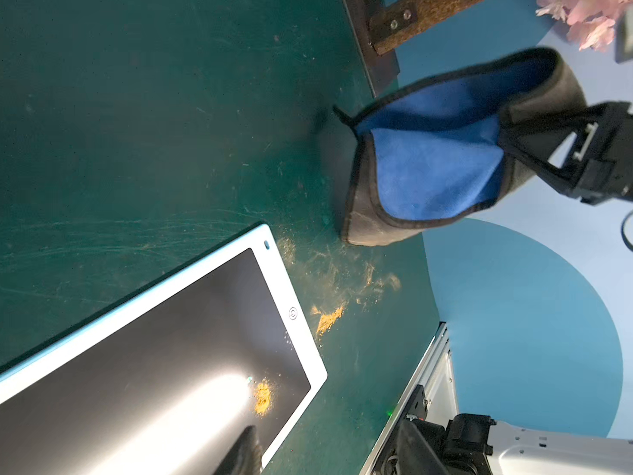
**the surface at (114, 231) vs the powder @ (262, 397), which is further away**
powder @ (262, 397)

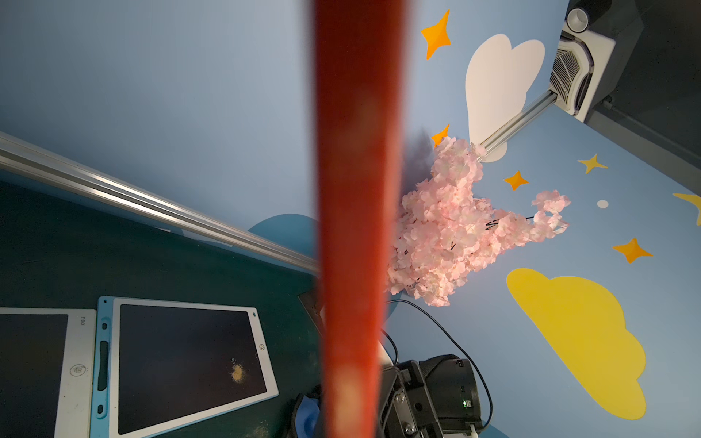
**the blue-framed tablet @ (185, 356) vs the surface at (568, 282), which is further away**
surface at (568, 282)

